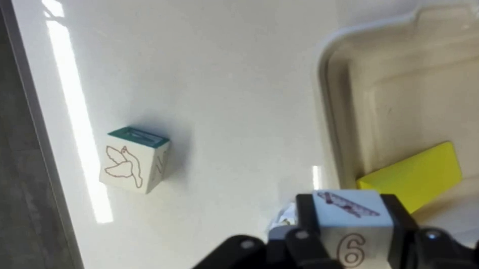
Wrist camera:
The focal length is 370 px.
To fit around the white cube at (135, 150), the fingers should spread 38 millimetres.
